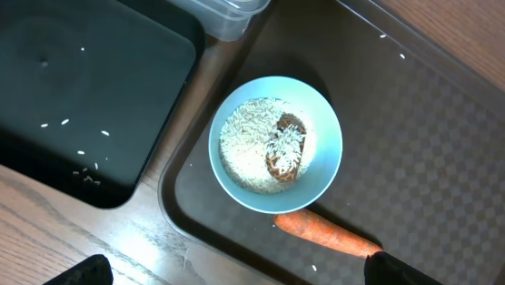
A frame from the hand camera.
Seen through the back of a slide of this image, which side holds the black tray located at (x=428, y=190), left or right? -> left
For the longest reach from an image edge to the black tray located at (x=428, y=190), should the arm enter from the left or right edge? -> left
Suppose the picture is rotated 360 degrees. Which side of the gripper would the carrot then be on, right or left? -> right
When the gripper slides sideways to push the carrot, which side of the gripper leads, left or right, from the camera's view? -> right
